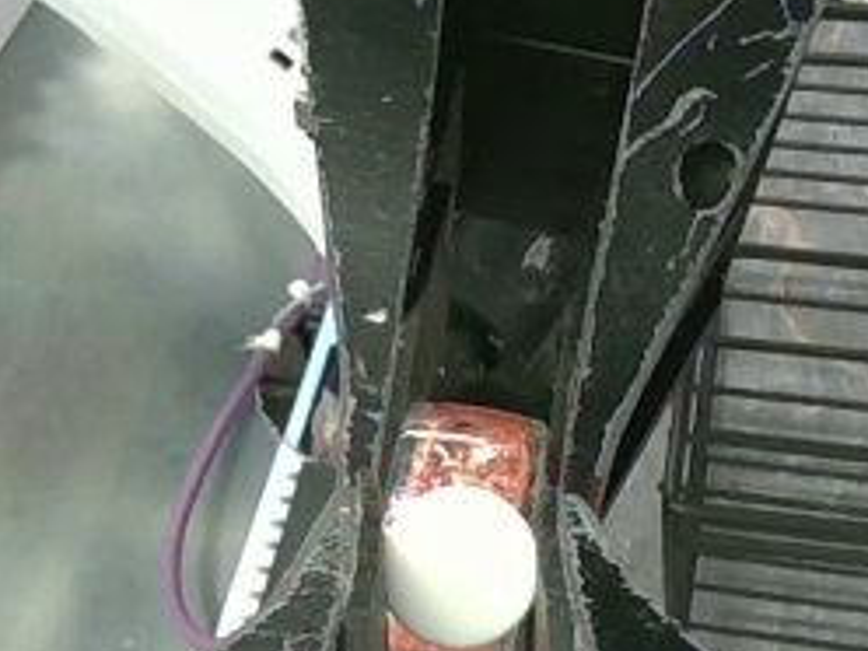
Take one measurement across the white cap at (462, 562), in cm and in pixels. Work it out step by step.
Physical span ≈ 1.6 cm
Endpoints: (462, 484), (462, 649)
Apparent span = 649 - 484 = 165 px
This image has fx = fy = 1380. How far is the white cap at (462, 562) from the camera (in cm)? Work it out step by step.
Distance = focal length × physical span / apparent span = 1380 × 1.6 / 165 = 13.4 cm
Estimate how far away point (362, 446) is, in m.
0.191
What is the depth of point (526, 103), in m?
0.202
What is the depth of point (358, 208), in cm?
18.1
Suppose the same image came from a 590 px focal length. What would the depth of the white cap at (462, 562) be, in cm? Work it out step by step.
Distance = focal length × physical span / apparent span = 590 × 1.6 / 165 = 5.7 cm
